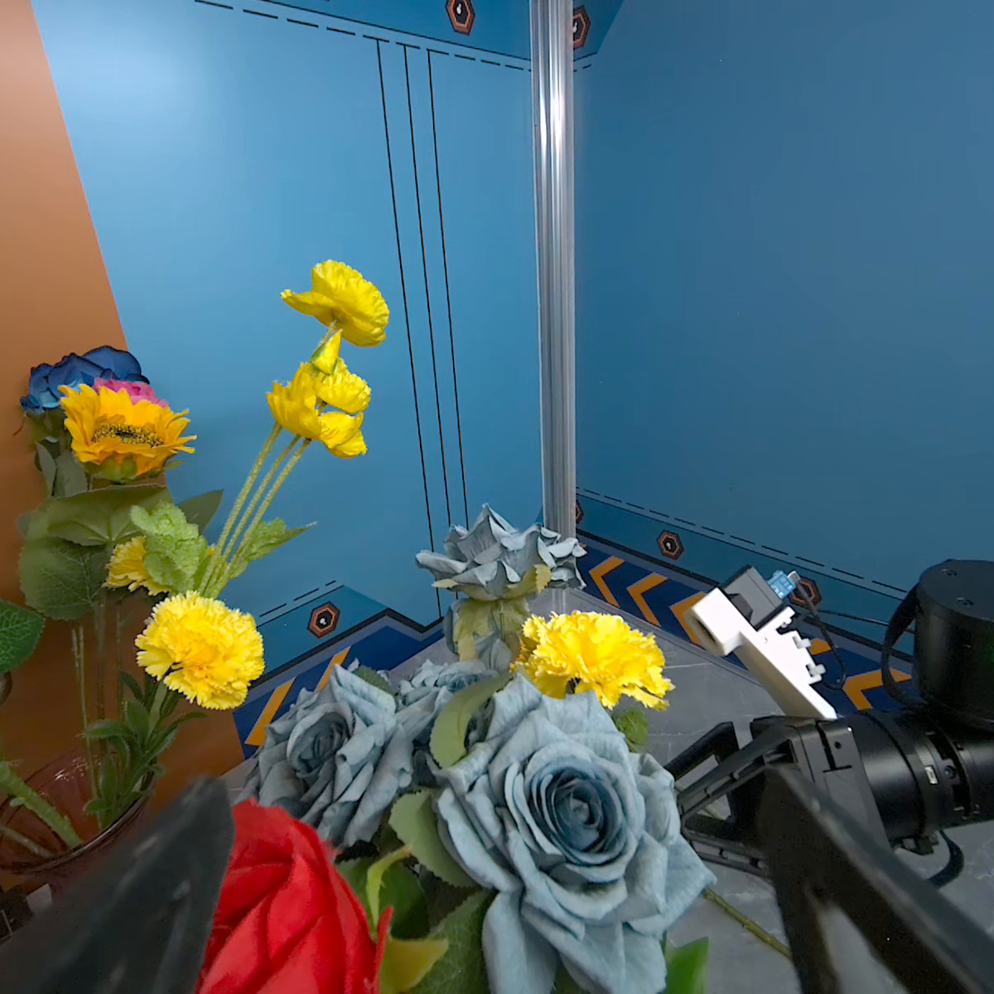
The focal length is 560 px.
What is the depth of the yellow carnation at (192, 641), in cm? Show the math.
Physical span ≈ 6.7 cm
Opposite edges: (151, 617), (256, 679)
Span in pixels = √((256 - 151)² + (679 - 617)²) = 122 px
Depth = focal length × physical span / span in pixels = 560 × 6.7 / 122 = 30.8 cm
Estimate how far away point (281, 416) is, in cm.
32.0
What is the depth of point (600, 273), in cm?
83.0
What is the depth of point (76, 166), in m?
0.473
